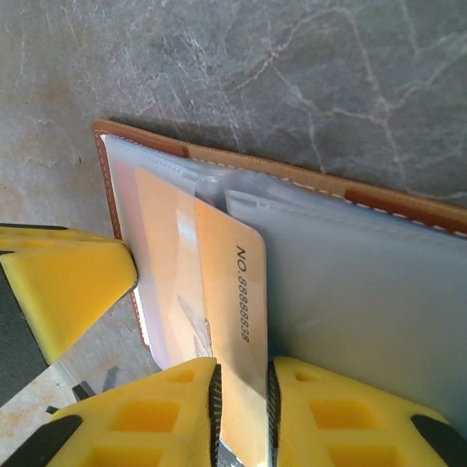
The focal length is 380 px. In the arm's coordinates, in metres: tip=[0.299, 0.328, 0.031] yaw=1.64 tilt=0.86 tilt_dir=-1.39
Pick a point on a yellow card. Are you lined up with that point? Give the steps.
Yellow card: pixel (233, 292)
Where the gripper would land if lowered straight down: (248, 371)
Error right in the picture: about -0.008 m
Error up in the picture: about 0.021 m
Picture right, in the arm's axes = (cos(yaw), sin(yaw)) = (cos(1.64), sin(1.64)) = (-0.069, 0.998)
Picture up, in the arm's axes = (-sin(yaw), cos(yaw)) = (-0.998, -0.069)
Move = error right * picture right + error up * picture up = -0.008 * (-0.069, 0.998) + 0.021 * (-0.998, -0.069) = (-0.020, -0.009) m
Target = tip + move = (0.299, 0.328) + (-0.020, -0.009) = (0.279, 0.319) m
Distance to move = sqrt((-0.020)^2 + (-0.009)^2) = 0.022 m
Lined up (within 0.02 m)? 0.022 >= 0.02, so no
